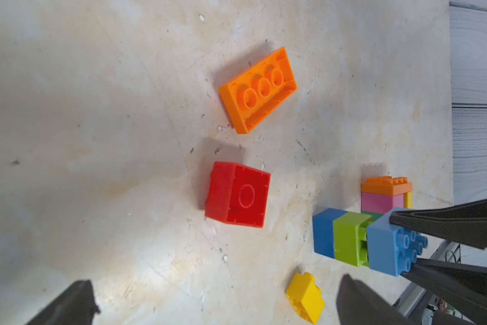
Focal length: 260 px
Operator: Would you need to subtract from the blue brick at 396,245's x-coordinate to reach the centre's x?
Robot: yes
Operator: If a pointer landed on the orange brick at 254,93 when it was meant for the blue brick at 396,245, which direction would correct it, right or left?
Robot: right
